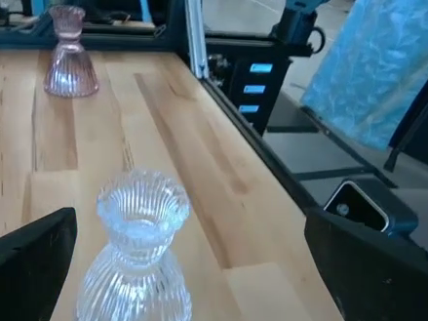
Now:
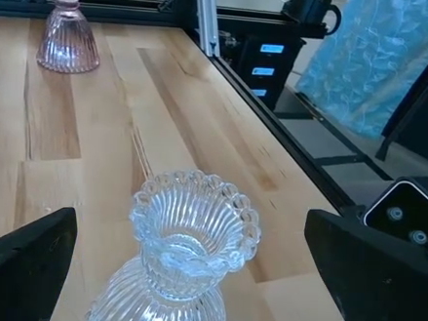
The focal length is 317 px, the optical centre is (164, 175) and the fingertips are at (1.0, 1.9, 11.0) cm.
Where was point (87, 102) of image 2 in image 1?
[86, 122]
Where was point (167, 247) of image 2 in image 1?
[128, 225]
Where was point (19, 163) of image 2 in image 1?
[26, 174]
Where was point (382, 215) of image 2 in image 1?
[334, 211]
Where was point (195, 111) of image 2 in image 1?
[182, 128]
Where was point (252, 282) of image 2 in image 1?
[219, 269]
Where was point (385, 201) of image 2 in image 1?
[335, 199]
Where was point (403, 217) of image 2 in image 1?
[349, 212]
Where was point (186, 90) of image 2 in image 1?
[175, 109]
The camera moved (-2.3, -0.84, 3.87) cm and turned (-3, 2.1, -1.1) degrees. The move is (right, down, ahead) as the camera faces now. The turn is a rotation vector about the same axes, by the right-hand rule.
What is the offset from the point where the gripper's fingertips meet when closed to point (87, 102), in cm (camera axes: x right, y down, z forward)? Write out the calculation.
Same point in image 1: (86, 122)
Lens distortion: small
Corrected for the turn = (86, 122) rotated by (3, -2.1, 1.1) degrees = (74, 103)
Disparity in x = 74 - 87 = -13 px
Pixels from centre = 74 - 164 = -90 px
Depth = (focal length * move right - pixels from centre * move ahead) / disparity = (317 * (-2.3) - (-90) * 3.87) / (-13) = (-729.1 - (-348.3)) / (-13) = -380.8 / (-13) = 29.3 cm
Right of the camera = (x - centre x) * depth / focal length = (87 - 164) * 29.3 / 317 = -7.1 cm
Down from the camera = (y - centre y) * depth / focal length = (102 - 175) * 29.3 / 317 = -6.7 cm
From the fingertips = (right, down, depth) - fingertips = (-7.1, -6.7, 29.3) - (1.0, 1.9, 11.0) = (-8.1, -8.6, 18.3) cm
Is that point where the fingertips would close? no
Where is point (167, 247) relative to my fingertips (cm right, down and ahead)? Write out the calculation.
Same point in image 1: (128, 225)
Lens distortion: small
Corrected for the turn = (128, 225) rotated by (3, -2.1, 1.1) degrees = (116, 208)
Disparity in x = 116 - 167 = -51 px
Pixels from centre = 116 - 164 = -48 px
Depth = (focal length * move right - pixels from centre * move ahead) / disparity = (317 * (-2.3) - (-48) * 3.87) / (-51) = (-729.1 - (-185.76)) / (-51) = -543.34 / (-51) = 10.7 cm
Right of the camera = (x - centre x) * depth / focal length = (167 - 164) * 10.7 / 317 = 0.1 cm
Down from the camera = (y - centre y) * depth / focal length = (247 - 175) * 10.7 / 317 = 2.4 cm
From the fingertips = (right, down, depth) - fingertips = (0.1, 2.4, 10.7) - (1.0, 1.9, 11.0) = (-0.9, 0.5, -0.3) cm
Is that point where the fingertips would close? yes
